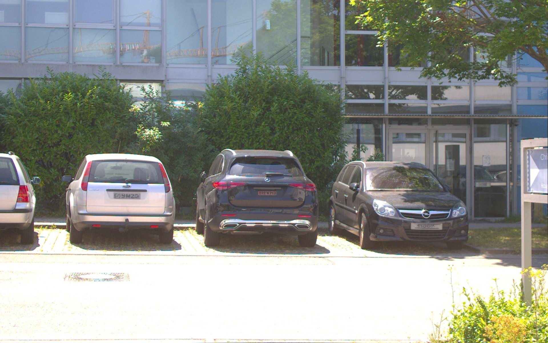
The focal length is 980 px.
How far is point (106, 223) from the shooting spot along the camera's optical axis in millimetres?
15629

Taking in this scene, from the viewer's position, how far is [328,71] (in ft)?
86.4

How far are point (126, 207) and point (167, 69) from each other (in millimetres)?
10374

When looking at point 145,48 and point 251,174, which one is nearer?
point 251,174

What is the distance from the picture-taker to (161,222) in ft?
51.8

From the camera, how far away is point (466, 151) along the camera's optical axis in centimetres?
3139

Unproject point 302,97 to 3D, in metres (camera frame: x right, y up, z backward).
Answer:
(0.70, 1.60, -22.16)

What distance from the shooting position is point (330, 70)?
1038 inches

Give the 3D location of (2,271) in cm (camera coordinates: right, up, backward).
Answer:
(-348, -133, -1261)

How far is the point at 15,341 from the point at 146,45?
722 inches

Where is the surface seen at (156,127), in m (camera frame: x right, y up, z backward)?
(-2.63, 0.92, -22.34)

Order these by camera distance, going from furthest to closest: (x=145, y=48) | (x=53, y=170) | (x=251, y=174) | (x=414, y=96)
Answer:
(x=414, y=96)
(x=145, y=48)
(x=53, y=170)
(x=251, y=174)

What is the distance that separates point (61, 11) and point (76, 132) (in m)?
5.43

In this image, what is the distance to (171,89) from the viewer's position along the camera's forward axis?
84.6ft

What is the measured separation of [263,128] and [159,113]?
2.39 metres

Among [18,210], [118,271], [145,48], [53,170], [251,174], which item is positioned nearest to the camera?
[118,271]

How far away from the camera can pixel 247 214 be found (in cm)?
1570

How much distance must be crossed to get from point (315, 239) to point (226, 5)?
1348cm

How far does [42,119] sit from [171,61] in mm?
5517

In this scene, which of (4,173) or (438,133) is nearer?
(4,173)

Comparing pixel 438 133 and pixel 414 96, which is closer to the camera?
pixel 438 133

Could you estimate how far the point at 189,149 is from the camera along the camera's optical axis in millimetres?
21835

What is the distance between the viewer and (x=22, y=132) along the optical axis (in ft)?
70.6
